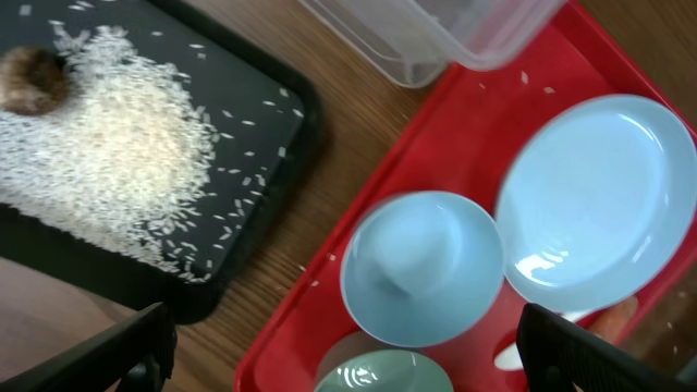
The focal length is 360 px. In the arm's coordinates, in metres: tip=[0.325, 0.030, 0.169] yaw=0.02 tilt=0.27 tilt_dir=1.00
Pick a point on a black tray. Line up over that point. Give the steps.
Black tray: at (37, 245)
Spot straight below the gripper: (312, 186)
Offset right in the image ≈ -0.185 m
Offset up in the image ≈ -0.034 m
Image right, in the arm's axes = (cos(yaw), sin(yaw)) = (cos(0.02), sin(0.02)) = (1.000, 0.020)
Image up, in the arm's axes = (-sin(yaw), cos(yaw)) = (-0.020, 1.000)
Move = offset right × image right + offset up × image up = -0.185 × (1.000, 0.020) + (-0.034) × (-0.020, 1.000) = (-0.184, -0.038) m
Goal = tip + move = (0.325, 0.030) + (-0.184, -0.038) = (0.141, -0.008) m
Distance to move = √((-0.184)² + (-0.038)²) = 0.188 m
Already lined up (within 0.02 m)? 0.188 ≥ 0.02, so no
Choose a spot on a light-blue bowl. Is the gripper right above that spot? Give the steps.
Light-blue bowl: at (422, 268)
Spot straight below the gripper: (312, 186)
Offset right in the image ≈ 0.091 m
Offset up in the image ≈ -0.072 m
Image right, in the arm's axes = (cos(yaw), sin(yaw)) = (cos(0.02), sin(0.02)) = (1.000, 0.020)
Image up, in the arm's axes = (-sin(yaw), cos(yaw)) = (-0.020, 1.000)
Move = offset right × image right + offset up × image up = 0.091 × (1.000, 0.020) + (-0.072) × (-0.020, 1.000) = (0.092, -0.070) m
Goal = tip + move = (0.325, 0.030) + (0.092, -0.070) = (0.417, -0.040) m
Distance to move = √(0.092² + (-0.070)²) = 0.116 m
Lined up (within 0.02 m)? 0.116 ≥ 0.02, so no
